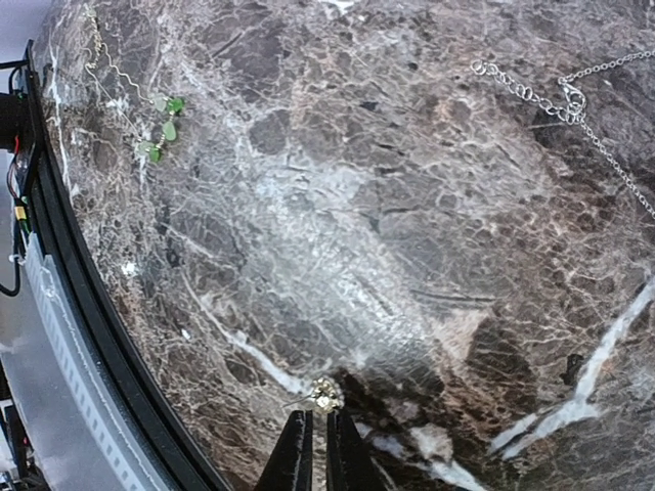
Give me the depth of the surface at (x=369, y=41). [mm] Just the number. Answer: 93
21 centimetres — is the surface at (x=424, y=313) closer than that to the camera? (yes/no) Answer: Yes.
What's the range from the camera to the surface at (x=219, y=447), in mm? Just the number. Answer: 132
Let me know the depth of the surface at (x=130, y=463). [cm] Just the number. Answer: 17.4
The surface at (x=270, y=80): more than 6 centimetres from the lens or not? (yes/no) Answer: Yes.
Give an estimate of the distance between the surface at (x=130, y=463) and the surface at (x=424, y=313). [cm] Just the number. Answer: 21.1
